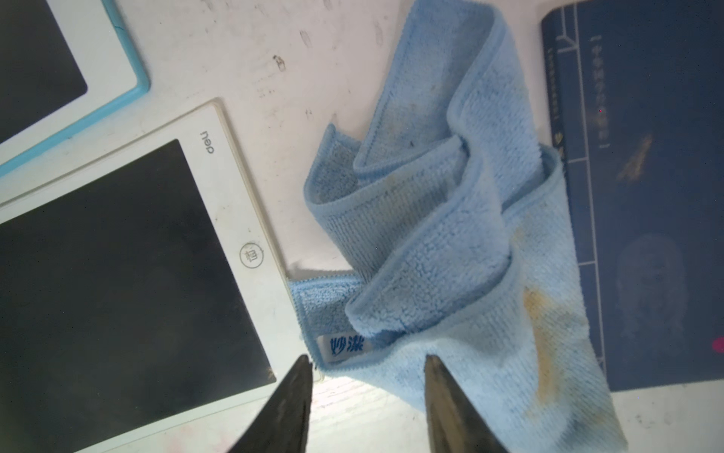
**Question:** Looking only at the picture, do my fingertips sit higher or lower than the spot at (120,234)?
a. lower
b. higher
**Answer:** a

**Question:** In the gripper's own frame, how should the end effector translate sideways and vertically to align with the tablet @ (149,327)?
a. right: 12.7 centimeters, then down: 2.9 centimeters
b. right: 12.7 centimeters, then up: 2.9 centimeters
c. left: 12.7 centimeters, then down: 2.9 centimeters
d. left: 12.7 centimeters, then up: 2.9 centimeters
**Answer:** c

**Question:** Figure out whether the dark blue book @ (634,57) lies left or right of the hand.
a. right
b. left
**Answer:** a

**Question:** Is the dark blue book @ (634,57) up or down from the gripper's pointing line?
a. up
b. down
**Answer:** a

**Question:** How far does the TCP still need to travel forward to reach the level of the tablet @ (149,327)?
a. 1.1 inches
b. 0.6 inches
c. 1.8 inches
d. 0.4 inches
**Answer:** c

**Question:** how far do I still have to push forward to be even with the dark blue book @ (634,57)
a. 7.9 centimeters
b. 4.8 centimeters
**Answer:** a

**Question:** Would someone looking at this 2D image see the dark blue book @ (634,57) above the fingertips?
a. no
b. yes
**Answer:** b

